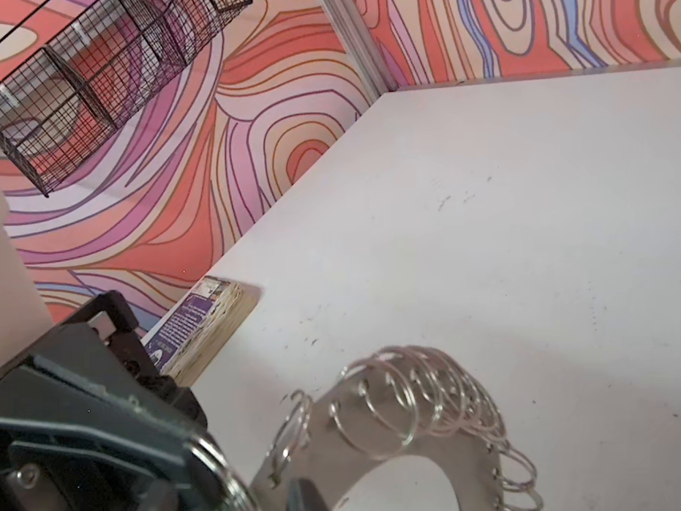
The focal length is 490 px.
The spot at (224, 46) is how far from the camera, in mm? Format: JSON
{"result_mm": 744}

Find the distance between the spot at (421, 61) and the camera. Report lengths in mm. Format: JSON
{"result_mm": 829}

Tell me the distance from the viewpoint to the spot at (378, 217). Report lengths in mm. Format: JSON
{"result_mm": 629}

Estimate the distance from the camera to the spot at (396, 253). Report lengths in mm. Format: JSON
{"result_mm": 561}

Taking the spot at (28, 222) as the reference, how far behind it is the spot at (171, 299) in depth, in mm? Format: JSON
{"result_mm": 152}

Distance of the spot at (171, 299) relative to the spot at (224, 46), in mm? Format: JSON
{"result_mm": 392}

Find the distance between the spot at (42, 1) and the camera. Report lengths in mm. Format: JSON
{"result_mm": 574}

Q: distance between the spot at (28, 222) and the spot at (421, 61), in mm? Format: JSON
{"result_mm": 655}

